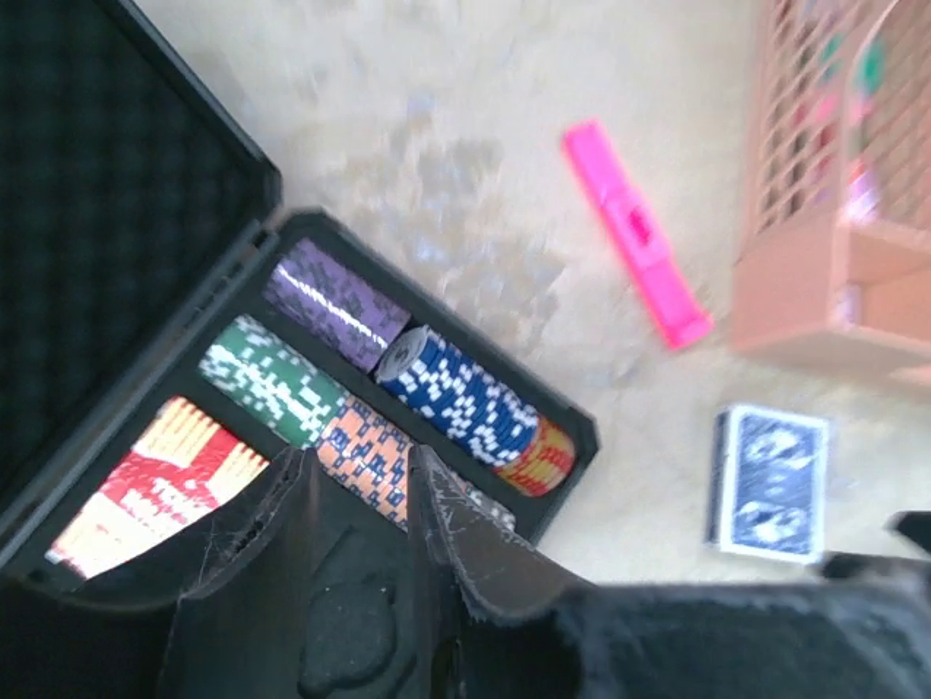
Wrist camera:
the case lid from gripper fingertips: 23cm
